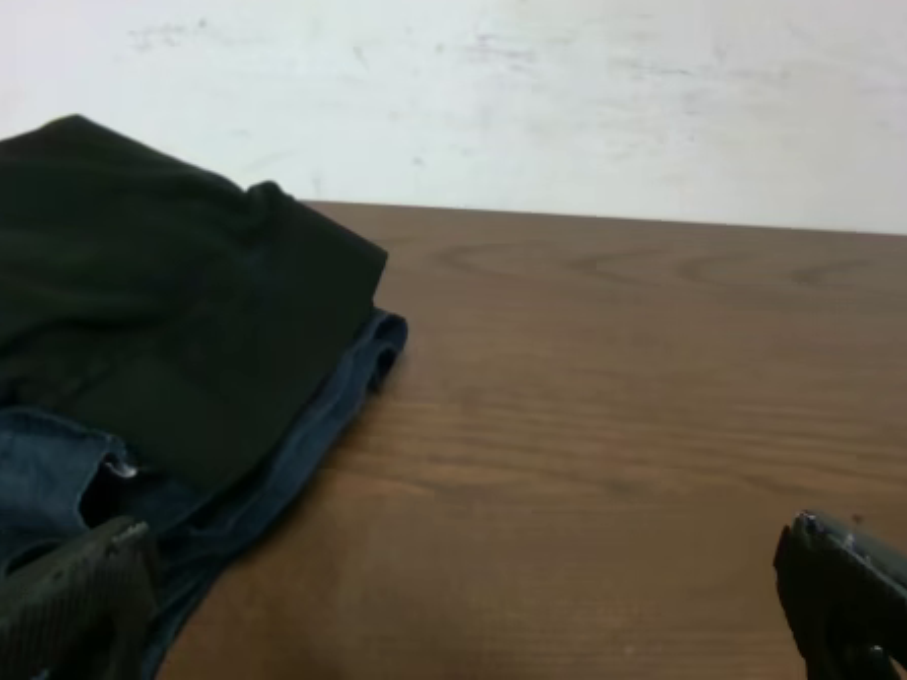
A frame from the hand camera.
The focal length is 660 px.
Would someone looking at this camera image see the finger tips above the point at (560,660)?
yes
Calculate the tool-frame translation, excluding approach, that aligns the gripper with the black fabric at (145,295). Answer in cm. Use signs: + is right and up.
-13.6, -4.1
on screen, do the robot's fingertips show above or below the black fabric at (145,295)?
below
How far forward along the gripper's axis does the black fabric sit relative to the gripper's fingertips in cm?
18.0
